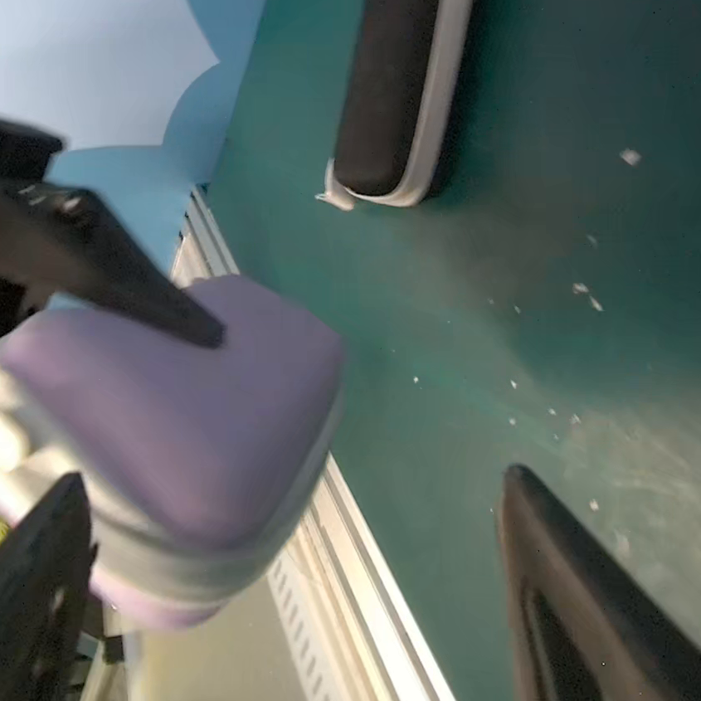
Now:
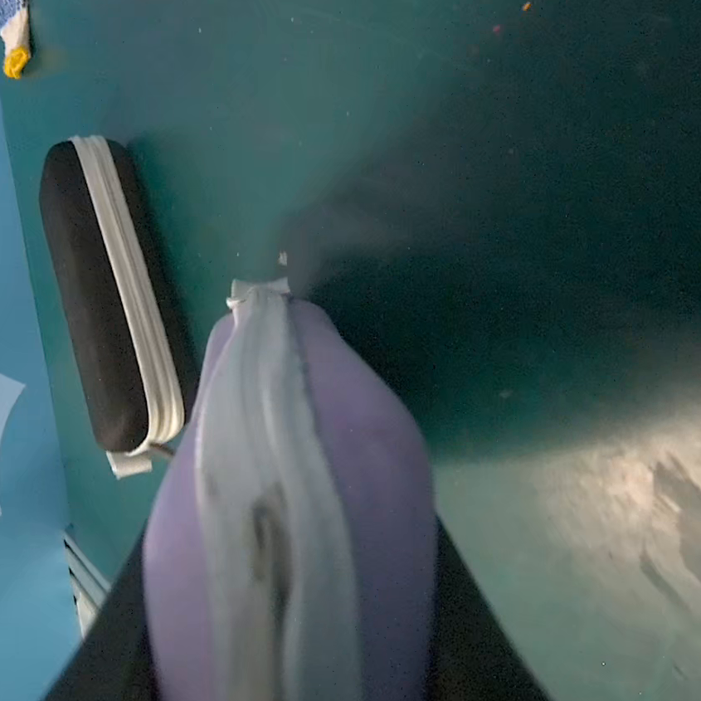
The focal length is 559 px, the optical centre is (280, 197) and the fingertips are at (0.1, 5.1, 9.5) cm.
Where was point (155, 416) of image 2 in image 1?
[404, 187]
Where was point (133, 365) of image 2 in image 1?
[409, 138]
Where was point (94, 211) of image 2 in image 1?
out of view
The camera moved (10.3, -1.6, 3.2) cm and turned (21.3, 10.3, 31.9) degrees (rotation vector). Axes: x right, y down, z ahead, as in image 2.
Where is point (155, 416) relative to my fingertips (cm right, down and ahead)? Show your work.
In image 1: (404, 187)
Lens distortion: small
Corrected for the turn = (404, 187) rotated by (-21.3, -10.3, -31.9) degrees = (342, 351)
Parallax in x = 342 - 155 = 187 px
Pixels from centre = 342 - 280 = 62 px
Depth = (focal length × move right - pixels from centre × move ahead) / parallax = (559 × 10.3 - 62 × 3.2) / 187 = (5757.7 - 198.4) / 187 = 5559.3 / 187 = 29.7 cm
Right of the camera ≈ -6.6 cm
Down from the camera ≈ 10.8 cm
From the fingertips = (right, down, depth) - fingertips = (-6.6, 10.8, 29.7) - (0.1, 5.1, 9.5) = (-6.7, 5.7, 20.2) cm
Between the fingers? no
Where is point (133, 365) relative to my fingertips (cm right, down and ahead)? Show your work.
In image 1: (409, 138)
Lens distortion: small
Corrected for the turn = (409, 138) rotated by (-21.3, -10.3, -31.9) degrees = (318, 306)
Parallax in x = 318 - 133 = 185 px
Pixels from centre = 318 - 280 = 38 px
Depth = (focal length × move right - pixels from centre × move ahead) / parallax = (559 × 10.3 - 38 × 3.2) / 185 = (5757.7 - 121.6) / 185 = 5636.1 / 185 = 30.5 cm
Right of the camera ≈ -8.0 cm
Down from the camera ≈ 8.5 cm
From the fingertips = (right, down, depth) - fingertips = (-8.0, 8.5, 30.5) - (0.1, 5.1, 9.5) = (-8.1, 3.4, 21.0) cm
Between the fingers? no
